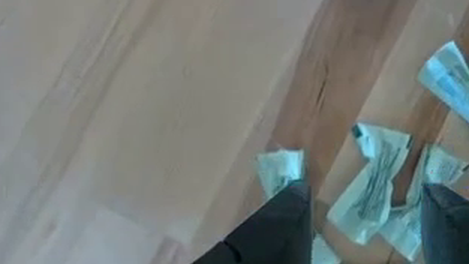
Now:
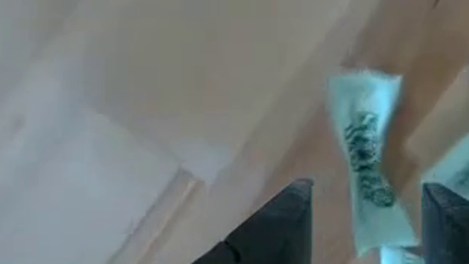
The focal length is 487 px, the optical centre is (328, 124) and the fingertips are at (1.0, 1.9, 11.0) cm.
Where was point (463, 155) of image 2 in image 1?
[354, 195]
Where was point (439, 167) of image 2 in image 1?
[336, 206]
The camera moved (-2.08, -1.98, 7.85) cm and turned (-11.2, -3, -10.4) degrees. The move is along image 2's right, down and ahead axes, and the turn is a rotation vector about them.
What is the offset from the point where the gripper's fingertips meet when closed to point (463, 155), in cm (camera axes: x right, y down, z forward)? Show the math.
Same point in image 1: (354, 195)
Lens distortion: small
Without the rotation = (354, 195) rotated by (11.2, 3, 10.4) degrees = (375, 106)
Parallax in x = 375 − 463 = -88 px
Pixels from centre = 375 − 328 = 47 px
Depth = (focal length × move right − pixels from centre × move ahead) / parallax = (487 × (-2.08) − 47 × 7.85) / (-88) = (-1012.96 − 368.95) / (-88) = -1381.91 / (-88) = 15.7 cm
Right of the camera = (x − centre x) × depth / focal length = (463 − 328) × 15.7 / 487 = 4.4 cm
Down from the camera = (y − centre y) × depth / focal length = (155 − 124) × 15.7 / 487 = 1.0 cm
From the fingertips = (right, down, depth) − fingertips = (4.4, 1.0, 15.7) − (1.0, 1.9, 11.0) = (3.4, -0.9, 4.7) cm
Between the fingers? no
